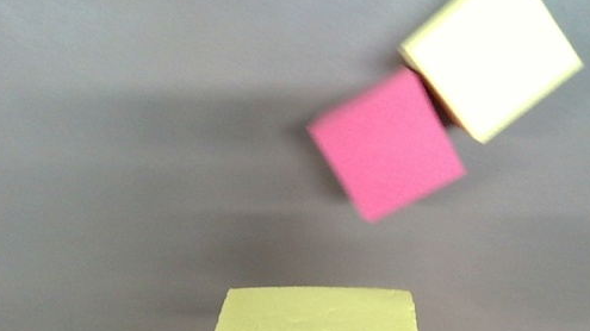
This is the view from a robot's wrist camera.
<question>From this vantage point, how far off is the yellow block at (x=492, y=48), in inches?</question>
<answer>9 in</answer>
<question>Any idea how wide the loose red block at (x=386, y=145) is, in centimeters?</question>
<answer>6 cm</answer>
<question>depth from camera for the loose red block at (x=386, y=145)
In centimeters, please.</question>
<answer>24 cm</answer>
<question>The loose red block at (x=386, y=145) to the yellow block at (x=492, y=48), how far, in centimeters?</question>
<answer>7 cm</answer>
